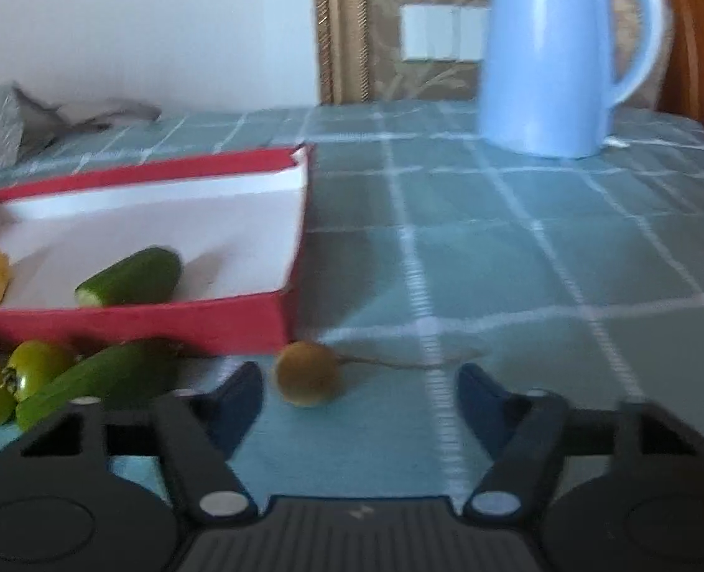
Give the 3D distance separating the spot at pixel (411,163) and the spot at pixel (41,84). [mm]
796 mm
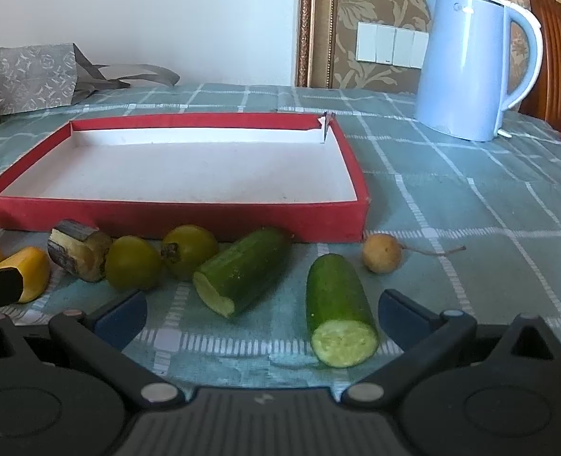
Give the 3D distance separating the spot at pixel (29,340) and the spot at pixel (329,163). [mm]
318 mm
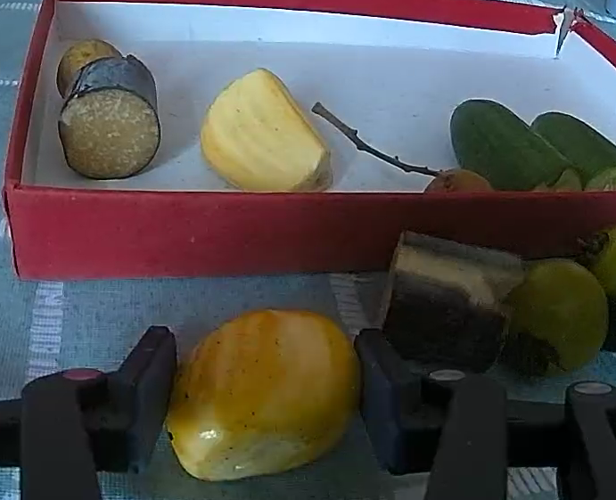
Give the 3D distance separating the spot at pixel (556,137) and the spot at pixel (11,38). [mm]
272 mm
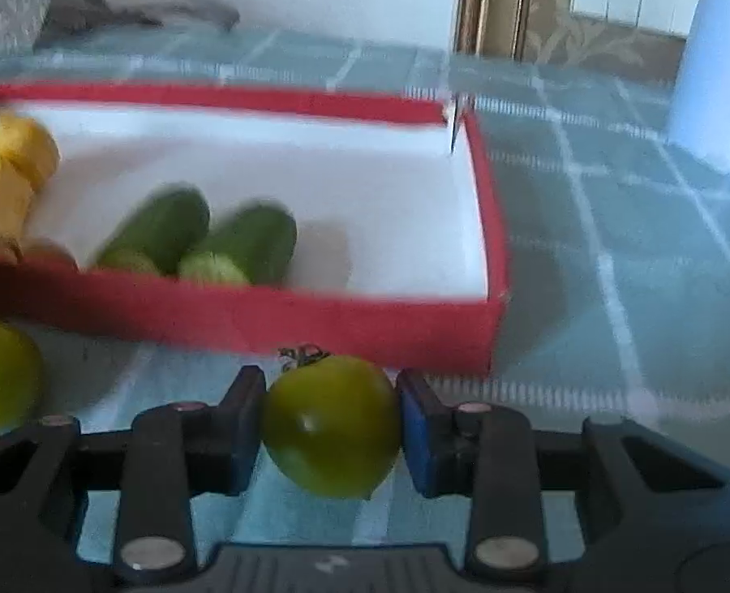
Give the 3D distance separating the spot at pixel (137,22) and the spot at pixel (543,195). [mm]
590 mm
